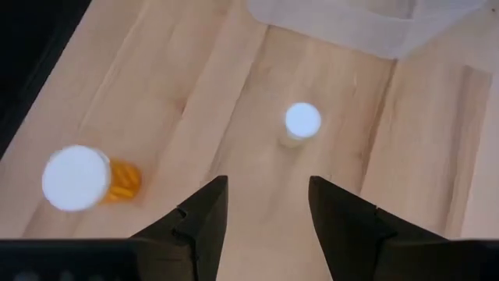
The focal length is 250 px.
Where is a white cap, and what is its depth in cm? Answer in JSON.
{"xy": [76, 172], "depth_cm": 17.6}
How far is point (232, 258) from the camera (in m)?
0.22
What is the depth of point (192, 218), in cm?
6.7
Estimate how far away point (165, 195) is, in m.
0.24
